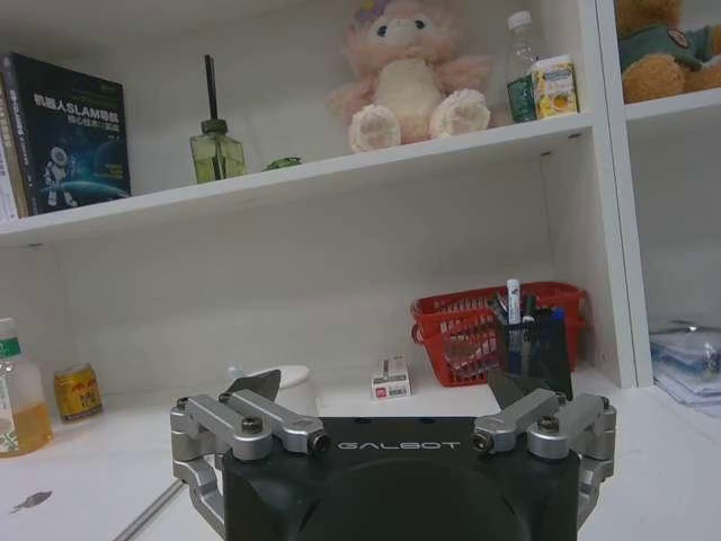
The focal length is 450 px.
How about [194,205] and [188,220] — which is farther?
[188,220]

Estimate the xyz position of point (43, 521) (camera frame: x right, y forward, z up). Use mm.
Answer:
(-313, 430, -239)

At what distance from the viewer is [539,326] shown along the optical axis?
52.2 centimetres

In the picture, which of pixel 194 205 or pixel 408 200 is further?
pixel 408 200

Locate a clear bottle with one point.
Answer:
[15, 389]

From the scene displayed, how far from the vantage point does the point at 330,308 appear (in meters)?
0.830

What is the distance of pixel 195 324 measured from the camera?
2.855 ft

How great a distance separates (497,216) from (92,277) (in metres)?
0.796

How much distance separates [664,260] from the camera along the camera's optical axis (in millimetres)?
754

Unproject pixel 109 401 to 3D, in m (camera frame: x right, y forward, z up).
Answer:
(-0.498, 0.863, -0.246)

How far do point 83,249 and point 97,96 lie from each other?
11.72 inches

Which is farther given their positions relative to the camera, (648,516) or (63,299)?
(63,299)

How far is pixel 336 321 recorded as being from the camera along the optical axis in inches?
32.71

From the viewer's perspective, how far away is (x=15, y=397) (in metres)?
0.648

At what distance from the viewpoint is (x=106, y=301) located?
0.891 meters

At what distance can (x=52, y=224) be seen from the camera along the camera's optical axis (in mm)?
635

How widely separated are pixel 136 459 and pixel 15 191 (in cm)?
47.2

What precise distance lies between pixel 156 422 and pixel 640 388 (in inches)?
27.56
